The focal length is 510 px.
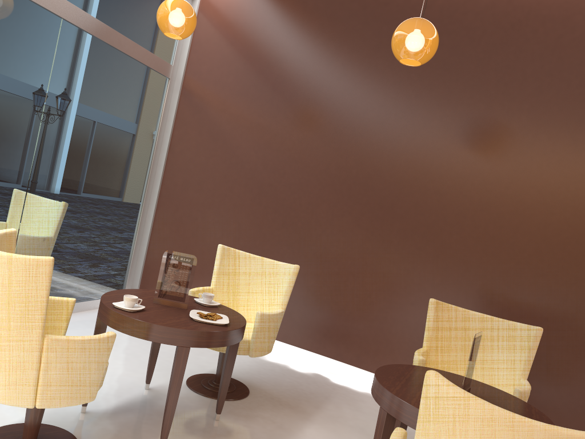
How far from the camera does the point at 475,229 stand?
4.34m

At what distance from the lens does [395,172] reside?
469 cm

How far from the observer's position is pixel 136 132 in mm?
5138

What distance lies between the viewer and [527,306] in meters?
4.08

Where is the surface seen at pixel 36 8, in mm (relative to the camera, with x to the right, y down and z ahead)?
(-1902, -1570, 3769)

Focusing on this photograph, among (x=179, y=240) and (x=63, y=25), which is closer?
(x=63, y=25)

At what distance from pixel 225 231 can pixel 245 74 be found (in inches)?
65.3

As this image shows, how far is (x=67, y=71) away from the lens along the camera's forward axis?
415 cm

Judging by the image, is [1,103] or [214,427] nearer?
[214,427]

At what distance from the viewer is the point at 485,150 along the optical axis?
4.35 metres

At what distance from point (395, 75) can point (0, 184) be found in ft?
11.4

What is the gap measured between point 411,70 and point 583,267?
88.0 inches

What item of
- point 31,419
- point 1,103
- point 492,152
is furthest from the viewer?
point 492,152

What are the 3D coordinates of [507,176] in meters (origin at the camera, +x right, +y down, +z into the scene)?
(1.80, -0.36, 4.25)

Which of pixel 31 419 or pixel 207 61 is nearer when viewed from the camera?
pixel 31 419

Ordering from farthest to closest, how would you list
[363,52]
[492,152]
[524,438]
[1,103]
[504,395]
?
[363,52], [492,152], [1,103], [504,395], [524,438]

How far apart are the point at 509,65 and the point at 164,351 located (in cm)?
382

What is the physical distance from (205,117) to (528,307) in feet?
11.9

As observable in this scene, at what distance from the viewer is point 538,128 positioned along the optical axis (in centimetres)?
416

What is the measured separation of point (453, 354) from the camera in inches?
140

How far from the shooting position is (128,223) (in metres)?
5.33

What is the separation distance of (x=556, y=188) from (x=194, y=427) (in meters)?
3.24

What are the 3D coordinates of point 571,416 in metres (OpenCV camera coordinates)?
(2.10, 1.49, 3.82)
